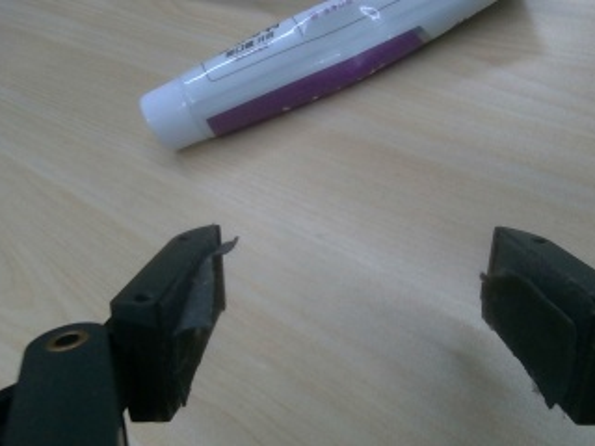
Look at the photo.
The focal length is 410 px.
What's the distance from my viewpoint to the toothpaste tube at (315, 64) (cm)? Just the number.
17.5
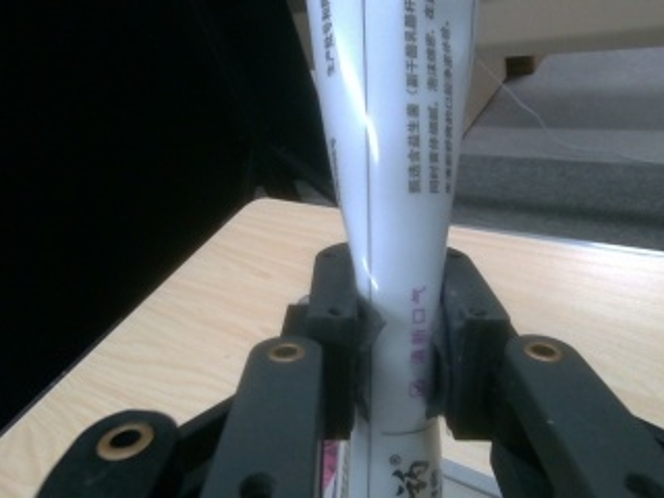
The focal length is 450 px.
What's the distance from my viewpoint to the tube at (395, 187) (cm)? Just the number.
7.6
